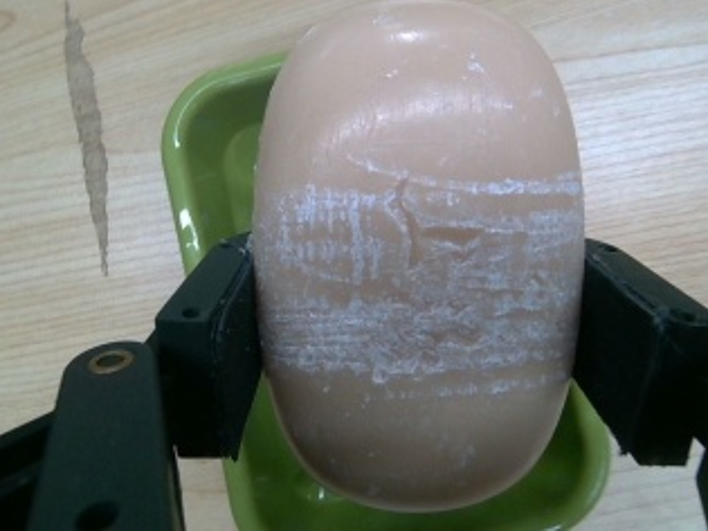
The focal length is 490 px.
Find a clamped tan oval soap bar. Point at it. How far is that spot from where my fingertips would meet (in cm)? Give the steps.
Where the fingertips would meet: pixel (405, 270), depth: about 11.2 cm
Clamped tan oval soap bar: pixel (419, 212), depth: about 7.1 cm
Forward = object depth - fingertip depth = 7.1 - 11.2 = -4.1 cm
Right of the fingertips: about -0.2 cm
Down from the fingertips: about -0.9 cm
Distance = sqrt(forward^2 + right^2 + down^2) = sqrt((-4.1)^2 + (-0.2)^2 + (-0.9)^2) = 4.2 cm
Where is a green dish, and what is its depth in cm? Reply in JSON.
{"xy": [279, 500], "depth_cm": 13.1}
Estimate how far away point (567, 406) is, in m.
0.12
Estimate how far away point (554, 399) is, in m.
0.08
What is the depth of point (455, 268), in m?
0.07
